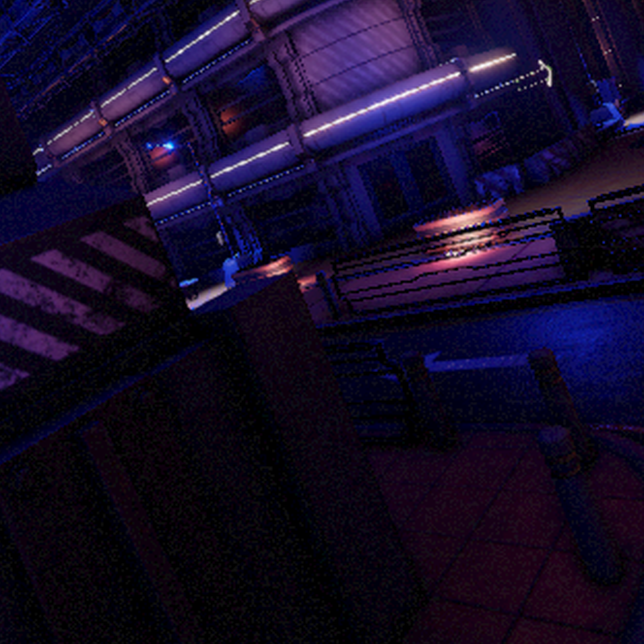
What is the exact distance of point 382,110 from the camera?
66.5ft

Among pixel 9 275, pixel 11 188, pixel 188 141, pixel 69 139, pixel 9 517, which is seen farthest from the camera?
pixel 69 139

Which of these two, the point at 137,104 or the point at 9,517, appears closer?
the point at 9,517

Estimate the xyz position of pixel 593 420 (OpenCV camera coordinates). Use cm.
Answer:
(276, 92, 763)

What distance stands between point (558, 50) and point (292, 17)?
13.9 m

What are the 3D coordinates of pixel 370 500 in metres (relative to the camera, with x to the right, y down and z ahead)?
(0.32, 1.27, 5.35)

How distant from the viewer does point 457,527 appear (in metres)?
6.34

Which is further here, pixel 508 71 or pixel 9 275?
pixel 508 71

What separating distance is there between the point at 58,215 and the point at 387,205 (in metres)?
19.1

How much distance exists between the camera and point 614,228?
11.3 meters

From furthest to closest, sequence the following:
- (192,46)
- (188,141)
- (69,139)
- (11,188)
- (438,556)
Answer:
(69,139)
(188,141)
(192,46)
(438,556)
(11,188)

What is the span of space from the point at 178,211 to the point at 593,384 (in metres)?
21.4

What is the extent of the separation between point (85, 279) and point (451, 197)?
19.8 meters

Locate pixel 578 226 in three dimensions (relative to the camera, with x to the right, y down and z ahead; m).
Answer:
(4.19, -1.71, 11.52)

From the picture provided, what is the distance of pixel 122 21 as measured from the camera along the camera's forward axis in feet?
67.8

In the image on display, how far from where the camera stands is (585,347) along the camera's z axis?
9373 mm

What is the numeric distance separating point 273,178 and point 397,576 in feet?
63.1

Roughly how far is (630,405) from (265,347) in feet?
15.3

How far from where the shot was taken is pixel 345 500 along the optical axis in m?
5.14

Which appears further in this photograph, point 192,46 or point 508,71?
point 508,71

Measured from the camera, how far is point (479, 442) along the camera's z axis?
757cm

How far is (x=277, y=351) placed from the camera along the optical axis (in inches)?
189

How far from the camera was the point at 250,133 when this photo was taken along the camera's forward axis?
23.5 meters
